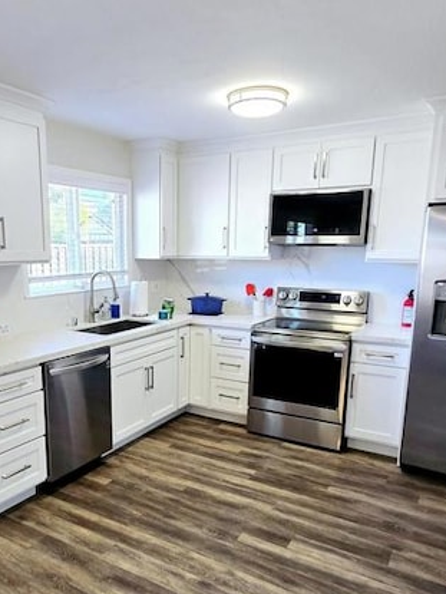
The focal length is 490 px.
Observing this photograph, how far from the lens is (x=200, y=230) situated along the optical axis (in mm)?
4596

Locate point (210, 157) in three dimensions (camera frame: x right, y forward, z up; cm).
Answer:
(-15, 452, 119)

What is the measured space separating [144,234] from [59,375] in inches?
74.9

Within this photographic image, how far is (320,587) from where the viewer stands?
7.31 ft

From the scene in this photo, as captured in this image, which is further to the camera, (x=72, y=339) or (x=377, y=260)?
(x=377, y=260)

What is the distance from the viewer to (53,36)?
2.30 m

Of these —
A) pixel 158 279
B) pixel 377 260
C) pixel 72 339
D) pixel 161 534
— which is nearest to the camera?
pixel 161 534

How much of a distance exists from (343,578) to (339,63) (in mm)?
2571

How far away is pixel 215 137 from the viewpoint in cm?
439

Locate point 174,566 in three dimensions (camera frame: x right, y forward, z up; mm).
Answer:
(-252, 2302, -1357)

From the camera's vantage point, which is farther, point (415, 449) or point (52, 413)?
point (415, 449)

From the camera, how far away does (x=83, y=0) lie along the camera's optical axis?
2011mm

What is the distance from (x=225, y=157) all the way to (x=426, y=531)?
323 cm

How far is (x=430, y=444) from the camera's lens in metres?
3.40

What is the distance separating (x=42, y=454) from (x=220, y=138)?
9.75 ft

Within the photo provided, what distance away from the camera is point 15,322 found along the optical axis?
3.37 metres

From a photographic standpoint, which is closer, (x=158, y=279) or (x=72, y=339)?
(x=72, y=339)

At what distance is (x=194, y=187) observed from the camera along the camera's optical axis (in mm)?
4600

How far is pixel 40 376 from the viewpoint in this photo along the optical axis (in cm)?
286

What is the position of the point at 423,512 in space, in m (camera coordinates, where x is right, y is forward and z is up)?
(1.19, 2.98, -1.32)

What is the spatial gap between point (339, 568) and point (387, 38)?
2.50m

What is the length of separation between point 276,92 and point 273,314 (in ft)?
6.49

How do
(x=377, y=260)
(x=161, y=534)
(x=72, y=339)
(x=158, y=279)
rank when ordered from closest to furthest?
(x=161, y=534) < (x=72, y=339) < (x=377, y=260) < (x=158, y=279)
